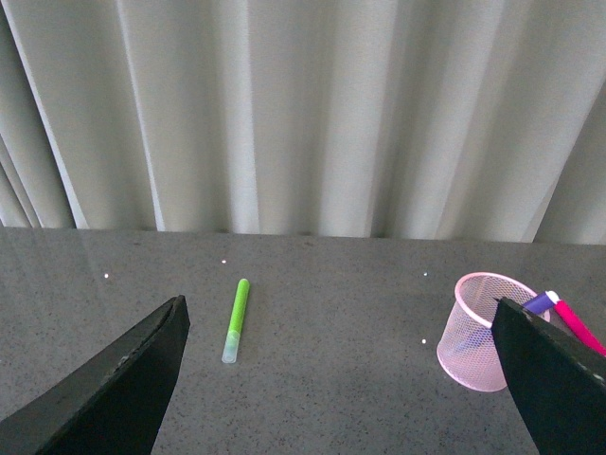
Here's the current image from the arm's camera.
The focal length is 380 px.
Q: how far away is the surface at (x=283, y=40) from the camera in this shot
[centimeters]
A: 48.6 cm
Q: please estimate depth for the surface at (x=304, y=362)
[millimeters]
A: 424 mm
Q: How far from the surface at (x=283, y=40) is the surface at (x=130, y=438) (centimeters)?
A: 50.3 cm
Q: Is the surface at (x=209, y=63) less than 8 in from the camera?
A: no
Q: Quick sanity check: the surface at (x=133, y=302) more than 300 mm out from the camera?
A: yes
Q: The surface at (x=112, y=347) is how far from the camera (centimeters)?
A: 7.7 cm
